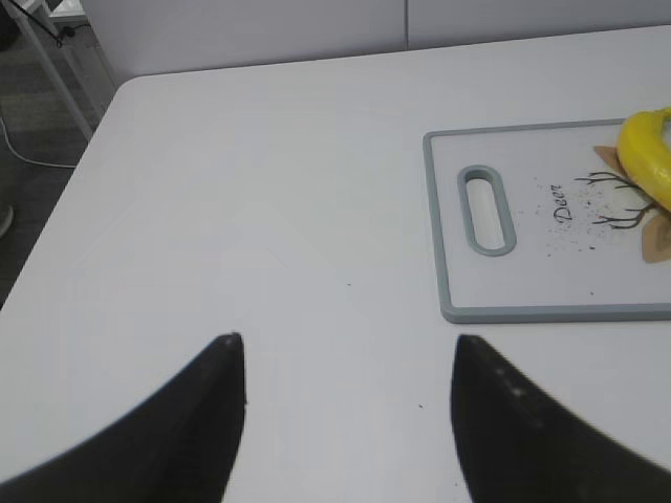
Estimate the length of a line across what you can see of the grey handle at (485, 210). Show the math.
Physical size ≈ 4.1 cm
Edge pixels: (463, 216), (508, 205)
Apparent size = √((508 − 463)² + (216 − 205)²) = 46 px
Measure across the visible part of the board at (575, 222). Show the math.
Physical size ≈ 17.8 cm
Edge pixels: (433, 232), (653, 218)
Apparent size = √((653 − 433)² + (232 − 218)²) = 220 px
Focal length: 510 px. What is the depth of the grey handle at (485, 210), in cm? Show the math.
Depth = focal length × physical size / apparent size = 510 × 4.1 / 46 = 45.5 cm
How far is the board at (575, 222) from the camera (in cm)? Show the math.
Depth = focal length × physical size / apparent size = 510 × 17.8 / 220 = 41.3 cm
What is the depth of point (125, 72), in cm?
71.4
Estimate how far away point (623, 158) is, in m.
0.451
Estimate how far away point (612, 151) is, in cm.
48.8
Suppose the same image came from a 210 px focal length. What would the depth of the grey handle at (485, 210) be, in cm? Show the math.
Depth = focal length × physical size / apparent size = 210 × 4.1 / 46 = 18.7 cm
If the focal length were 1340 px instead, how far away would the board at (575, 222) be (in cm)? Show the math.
Depth = focal length × physical size / apparent size = 1340 × 17.8 / 220 = 108.4 cm
